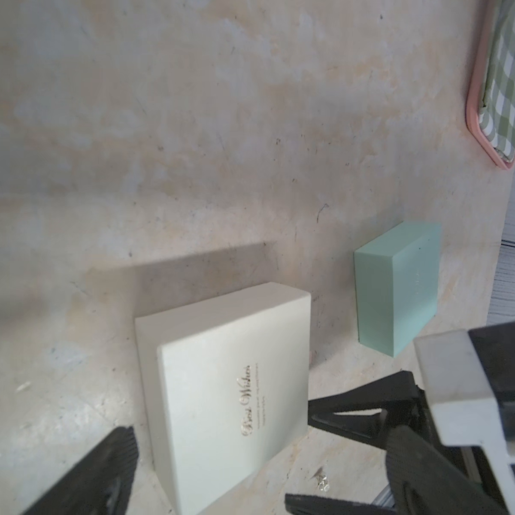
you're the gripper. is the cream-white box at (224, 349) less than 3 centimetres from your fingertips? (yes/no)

No.

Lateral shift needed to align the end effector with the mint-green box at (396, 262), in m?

0.116 metres to the right.

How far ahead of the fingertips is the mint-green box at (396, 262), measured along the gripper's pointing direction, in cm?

15.1 centimetres.

